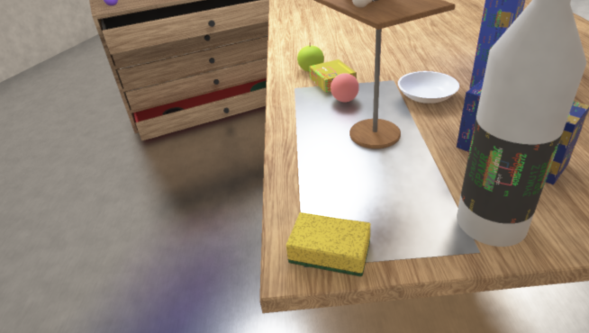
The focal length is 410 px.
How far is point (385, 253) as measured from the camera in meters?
0.516

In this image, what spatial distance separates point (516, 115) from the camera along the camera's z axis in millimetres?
402

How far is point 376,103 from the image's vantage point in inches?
26.82

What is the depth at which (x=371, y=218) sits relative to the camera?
1.856ft

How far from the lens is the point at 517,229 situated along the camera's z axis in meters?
0.490

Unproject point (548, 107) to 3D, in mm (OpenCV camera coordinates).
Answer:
(245, -57, 387)

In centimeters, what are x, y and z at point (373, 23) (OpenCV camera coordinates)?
(10.0, -18.0, 51.0)

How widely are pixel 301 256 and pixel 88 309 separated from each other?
100.1 cm

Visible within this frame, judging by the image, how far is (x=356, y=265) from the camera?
0.481 meters

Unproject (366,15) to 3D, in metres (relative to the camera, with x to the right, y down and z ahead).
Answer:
(0.094, -0.197, 0.529)

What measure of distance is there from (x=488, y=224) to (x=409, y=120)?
0.304m

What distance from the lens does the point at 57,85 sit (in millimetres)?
2516

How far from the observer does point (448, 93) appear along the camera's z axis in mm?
805

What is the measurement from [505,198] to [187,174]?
142.3cm

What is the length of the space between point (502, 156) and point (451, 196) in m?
0.161

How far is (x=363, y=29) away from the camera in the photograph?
115.4cm
